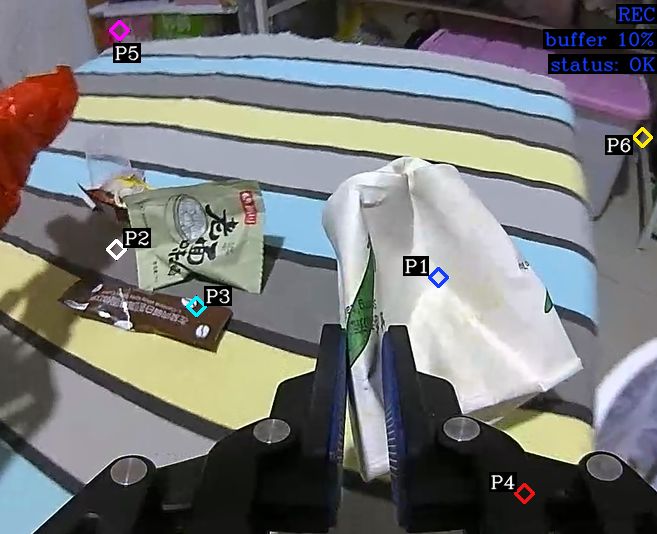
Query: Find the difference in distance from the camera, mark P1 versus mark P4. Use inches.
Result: Mark P1 is farther by 2.9 inches.
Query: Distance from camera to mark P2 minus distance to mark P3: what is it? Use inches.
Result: 1.7 inches more distance.
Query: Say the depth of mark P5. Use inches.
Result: Mark P5 sits about 50.6 inches away.
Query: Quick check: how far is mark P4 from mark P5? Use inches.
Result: About 64.6 inches, straight-line.
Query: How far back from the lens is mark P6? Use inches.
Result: That's 42.7 inches.
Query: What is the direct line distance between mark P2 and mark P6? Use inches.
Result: My estimate is 54.2 inches.
